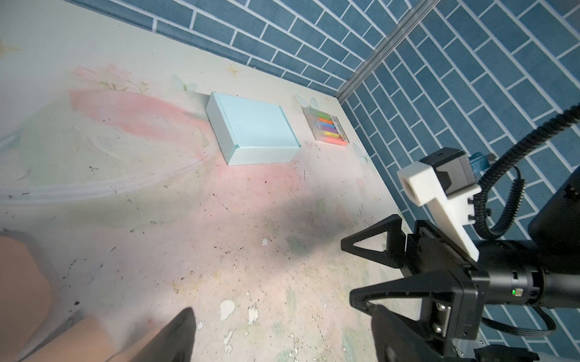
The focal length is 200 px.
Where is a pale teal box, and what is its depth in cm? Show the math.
Location: (256, 137)
Edges: (251, 100), (255, 163)
Size in pixels = √((255 - 251)² + (163 - 100)²) = 63 px
Physical size ≈ 11.5 cm
Distance from the camera = focal length · physical size / size in pixels = 200 · 11.5 / 63 = 36.5 cm
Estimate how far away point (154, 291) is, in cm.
21.1
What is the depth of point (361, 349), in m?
0.332
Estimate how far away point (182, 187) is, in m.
0.278
